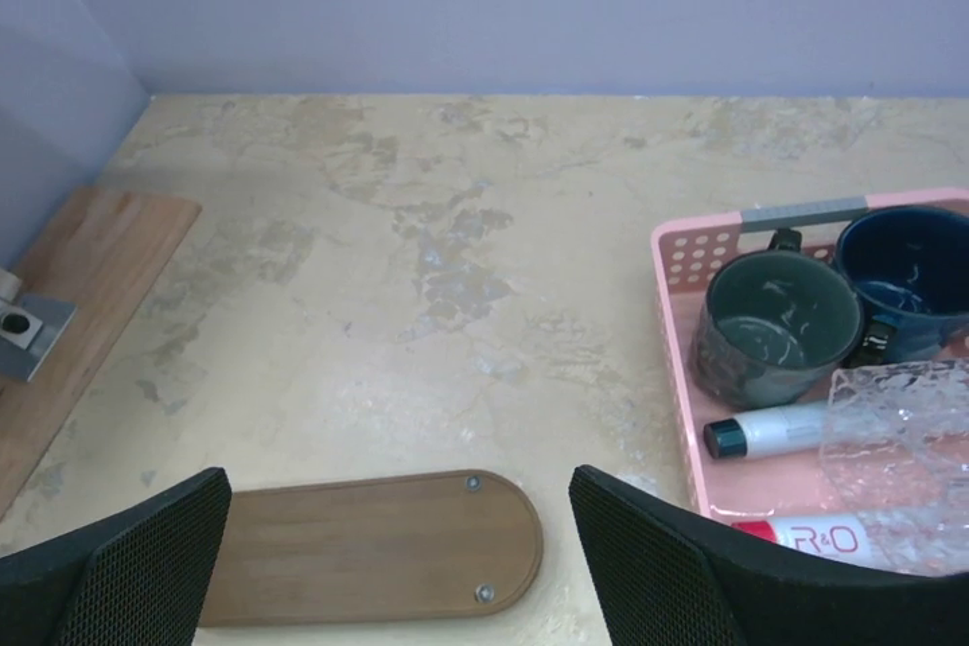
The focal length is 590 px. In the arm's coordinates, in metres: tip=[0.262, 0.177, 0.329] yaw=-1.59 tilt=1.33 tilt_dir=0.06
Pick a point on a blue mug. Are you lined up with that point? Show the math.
Blue mug: pixel (903, 245)
Where the gripper would land if lowered straight down: (531, 625)
Gap right in the image ≈ 0.291 m
Gap up in the image ≈ 0.218 m
Image right, in the arm's axes = (cos(yaw), sin(yaw)) = (cos(-1.59), sin(-1.59)) = (-0.019, -1.000)
Image up, in the arm's axes = (-sin(yaw), cos(yaw)) = (1.000, -0.019)
Move = gap right × image right + gap up × image up = 0.291 × (-0.019, -1.000) + 0.218 × (1.000, -0.019) = (0.212, -0.295) m
Target = tip + move = (0.262, 0.177) + (0.212, -0.295) = (0.474, -0.118) m
Distance to move = √(0.212² + (-0.295)²) = 0.363 m
Lined up (within 0.02 m)? 0.363 ≥ 0.02, so no
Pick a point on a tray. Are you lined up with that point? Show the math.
Tray: pixel (740, 490)
Where the gripper would land if lowered straight down: (531, 625)
Gap right in the image ≈ 0.156 m
Gap up in the image ≈ 0.078 m
Image right, in the arm's axes = (cos(yaw), sin(yaw)) = (cos(-1.59), sin(-1.59)) = (-0.019, -1.000)
Image up, in the arm's axes = (-sin(yaw), cos(yaw)) = (1.000, -0.019)
Move = gap right × image right + gap up × image up = 0.156 × (-0.019, -1.000) + 0.078 × (1.000, -0.019) = (0.075, -0.157) m
Target = tip + move = (0.262, 0.177) + (0.075, -0.157) = (0.337, 0.020) m
Distance to move = √(0.075² + (-0.157)²) = 0.174 m
Lined up (within 0.02 m)? 0.174 ≥ 0.02, so no
